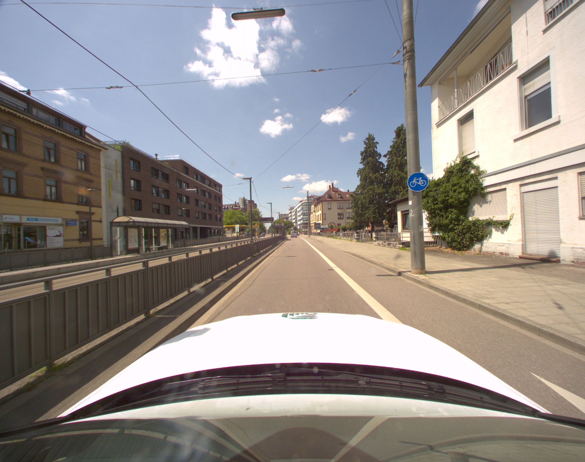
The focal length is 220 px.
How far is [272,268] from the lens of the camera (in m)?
8.99

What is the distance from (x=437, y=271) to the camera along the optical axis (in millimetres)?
7058

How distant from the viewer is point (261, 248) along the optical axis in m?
15.8

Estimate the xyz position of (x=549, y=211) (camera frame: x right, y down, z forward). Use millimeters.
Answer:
(8432, -618, 7302)

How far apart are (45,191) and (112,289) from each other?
27.8m

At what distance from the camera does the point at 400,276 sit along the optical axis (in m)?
7.07

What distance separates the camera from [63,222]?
22.1m

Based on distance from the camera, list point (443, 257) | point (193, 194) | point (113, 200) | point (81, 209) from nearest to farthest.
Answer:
point (443, 257) < point (81, 209) < point (113, 200) < point (193, 194)

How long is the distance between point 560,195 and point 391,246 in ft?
28.3

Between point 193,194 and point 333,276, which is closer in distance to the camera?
point 333,276

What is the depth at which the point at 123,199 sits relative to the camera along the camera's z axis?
2994 cm

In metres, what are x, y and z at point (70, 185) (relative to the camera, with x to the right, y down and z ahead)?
(-23.71, -4.58, 22.93)

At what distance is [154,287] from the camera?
3.92 m

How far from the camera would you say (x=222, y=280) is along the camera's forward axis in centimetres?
607

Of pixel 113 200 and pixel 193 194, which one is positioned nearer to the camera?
pixel 113 200

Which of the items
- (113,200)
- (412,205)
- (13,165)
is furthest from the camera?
(113,200)

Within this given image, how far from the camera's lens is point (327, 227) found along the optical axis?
61500mm

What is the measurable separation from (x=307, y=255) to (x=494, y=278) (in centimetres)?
924

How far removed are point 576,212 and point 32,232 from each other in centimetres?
3871

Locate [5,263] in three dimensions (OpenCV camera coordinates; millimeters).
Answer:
(-13749, 1571, 10351)

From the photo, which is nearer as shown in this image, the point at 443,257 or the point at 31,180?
the point at 443,257

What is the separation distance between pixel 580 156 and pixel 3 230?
33.7m

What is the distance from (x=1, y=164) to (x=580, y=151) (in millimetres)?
33993
